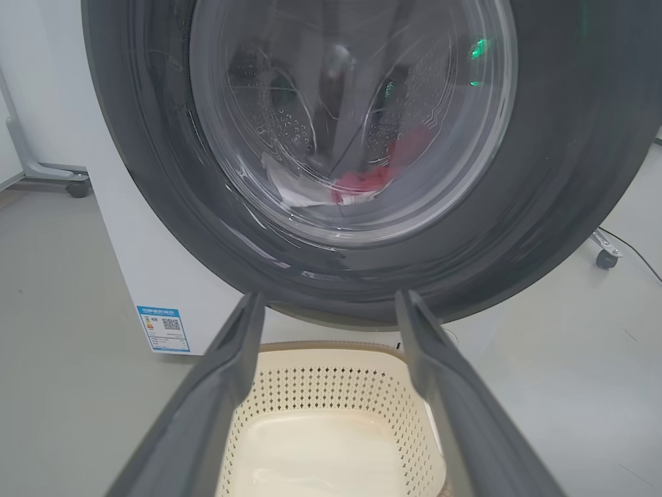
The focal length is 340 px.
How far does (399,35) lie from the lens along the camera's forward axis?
33.6 centimetres

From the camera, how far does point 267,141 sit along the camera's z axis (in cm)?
38.6

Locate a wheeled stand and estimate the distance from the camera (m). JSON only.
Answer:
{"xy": [80, 186], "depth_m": 0.878}

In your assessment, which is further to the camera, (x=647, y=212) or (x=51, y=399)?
(x=647, y=212)

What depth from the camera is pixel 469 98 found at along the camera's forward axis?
346 millimetres

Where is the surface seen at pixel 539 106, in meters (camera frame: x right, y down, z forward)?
(0.190, -0.129, 0.311)

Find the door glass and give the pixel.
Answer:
[365,183]

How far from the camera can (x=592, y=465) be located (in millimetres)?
566

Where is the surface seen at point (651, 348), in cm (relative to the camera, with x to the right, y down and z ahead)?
(73.2, 22.9, 74.3)

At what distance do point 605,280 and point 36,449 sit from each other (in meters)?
1.268

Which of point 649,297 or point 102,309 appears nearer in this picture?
point 102,309

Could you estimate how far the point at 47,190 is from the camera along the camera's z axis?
34.58 inches

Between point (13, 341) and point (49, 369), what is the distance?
0.290ft

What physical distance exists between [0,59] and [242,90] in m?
0.852

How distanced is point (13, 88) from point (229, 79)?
85.3 centimetres

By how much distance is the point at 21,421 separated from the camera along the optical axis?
1.380 ft

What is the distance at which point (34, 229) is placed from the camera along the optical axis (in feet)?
2.383

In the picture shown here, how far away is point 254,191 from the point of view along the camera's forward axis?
0.387 meters

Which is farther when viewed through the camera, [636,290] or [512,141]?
[636,290]
